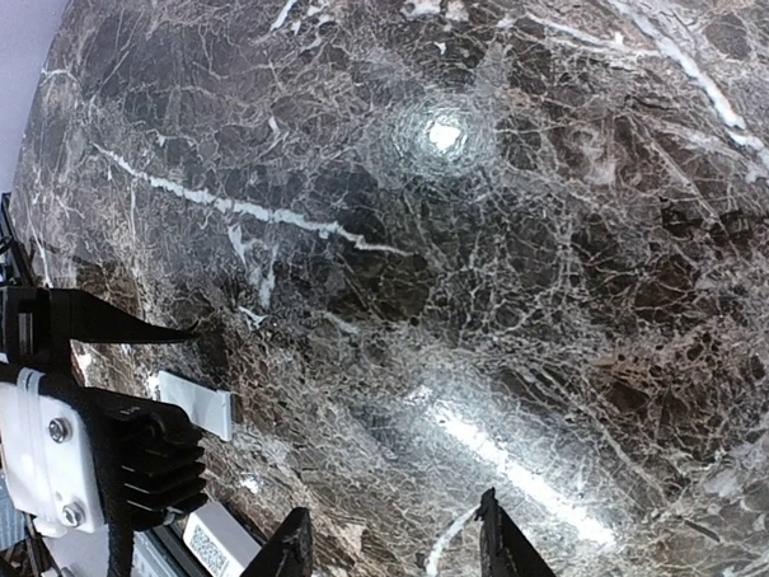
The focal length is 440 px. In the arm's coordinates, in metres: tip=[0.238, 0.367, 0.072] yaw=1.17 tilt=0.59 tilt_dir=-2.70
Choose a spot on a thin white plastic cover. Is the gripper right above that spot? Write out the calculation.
Thin white plastic cover: at (48, 475)
Going straight down, the gripper lands at: (473, 442)
Gap right in the image ~ -0.086 m
Gap up in the image ~ 0.005 m, ignoring height (the point only appears below the landing spot because of the viewpoint)
Image right, in the arm's axes = (cos(yaw), sin(yaw)) = (cos(1.17), sin(1.17)) = (0.390, 0.921)
Image up, in the arm's axes = (-sin(yaw), cos(yaw)) = (-0.921, 0.390)
Move = gap right * image right + gap up * image up = -0.086 * (0.390, 0.921) + 0.005 * (-0.921, 0.390) = (-0.038, -0.077) m
New position = tip + move = (0.238, 0.367) + (-0.038, -0.077) = (0.200, 0.290) m
Length of the move = sqrt((-0.038)**2 + (-0.077)**2) = 0.086 m
Lined up (within 0.02 m)? 0.086 >= 0.02, so no
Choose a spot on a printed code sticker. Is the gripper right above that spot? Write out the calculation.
Printed code sticker: at (201, 545)
Going straight down, the gripper lands at: (473, 442)
Gap right in the image ~ -0.142 m
Gap up in the image ~ -0.087 m
Image right, in the arm's axes = (cos(yaw), sin(yaw)) = (cos(1.17), sin(1.17)) = (0.390, 0.921)
Image up, in the arm's axes = (-sin(yaw), cos(yaw)) = (-0.921, 0.390)
Move = gap right * image right + gap up * image up = -0.142 * (0.390, 0.921) + (-0.087) * (-0.921, 0.390) = (0.025, -0.165) m
New position = tip + move = (0.238, 0.367) + (0.025, -0.165) = (0.263, 0.202) m
Length of the move = sqrt(0.025**2 + (-0.165)**2) = 0.167 m
Lined up (within 0.02 m)? 0.167 >= 0.02, so no
